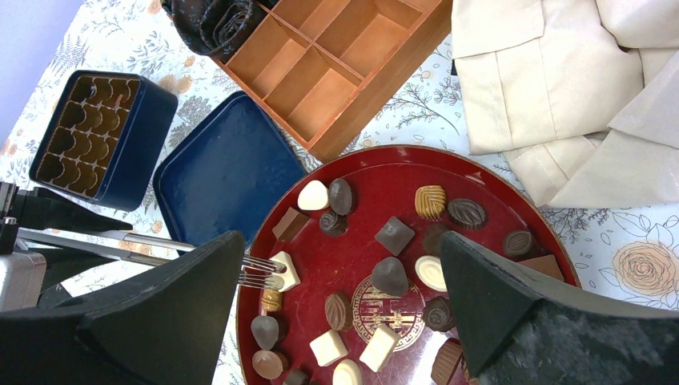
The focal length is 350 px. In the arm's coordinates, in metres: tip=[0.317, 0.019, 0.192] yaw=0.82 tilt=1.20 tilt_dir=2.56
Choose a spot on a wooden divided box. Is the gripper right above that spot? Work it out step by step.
Wooden divided box: at (305, 62)
Going straight down, the gripper lands at: (418, 269)
Error right in the image ≈ -0.104 m
Error up in the image ≈ 0.224 m
Image right, in the arm's axes = (cos(yaw), sin(yaw)) = (cos(0.82), sin(0.82)) = (0.682, 0.731)
Image up, in the arm's axes = (-sin(yaw), cos(yaw)) = (-0.731, 0.682)
Move = error right · image right + error up · image up = -0.104 · (0.682, 0.731) + 0.224 · (-0.731, 0.682) = (-0.235, 0.077) m
New position = tip + move = (0.317, 0.019) + (-0.235, 0.077) = (0.082, 0.096) m
Distance to move = √((-0.235)² + 0.077²) = 0.247 m
Lined up (within 0.02 m)? 0.247 ≥ 0.02, so no
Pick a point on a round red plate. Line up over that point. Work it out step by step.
Round red plate: at (385, 172)
Going straight down, the gripper lands at: (418, 269)
Error right in the image ≈ -0.028 m
Error up in the image ≈ 0.097 m
Image right, in the arm's axes = (cos(yaw), sin(yaw)) = (cos(0.82), sin(0.82)) = (0.682, 0.731)
Image up, in the arm's axes = (-sin(yaw), cos(yaw)) = (-0.731, 0.682)
Move = error right · image right + error up · image up = -0.028 · (0.682, 0.731) + 0.097 · (-0.731, 0.682) = (-0.090, 0.046) m
New position = tip + move = (0.317, 0.019) + (-0.090, 0.046) = (0.227, 0.065) m
Distance to move = √((-0.090)² + 0.046²) = 0.101 m
Lined up to begin with (within 0.02 m)? 0.101 ≥ 0.02, so no
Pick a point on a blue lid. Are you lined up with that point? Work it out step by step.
Blue lid: at (225, 176)
Going straight down, the gripper lands at: (418, 269)
Error right in the image ≈ -0.235 m
Error up in the image ≈ 0.121 m
Image right, in the arm's axes = (cos(yaw), sin(yaw)) = (cos(0.82), sin(0.82)) = (0.682, 0.731)
Image up, in the arm's axes = (-sin(yaw), cos(yaw)) = (-0.731, 0.682)
Move = error right · image right + error up · image up = -0.235 · (0.682, 0.731) + 0.121 · (-0.731, 0.682) = (-0.249, -0.089) m
New position = tip + move = (0.317, 0.019) + (-0.249, -0.089) = (0.068, -0.070) m
Distance to move = √((-0.249)² + (-0.089)²) = 0.264 m
Lined up (within 0.02 m)? 0.264 ≥ 0.02, so no
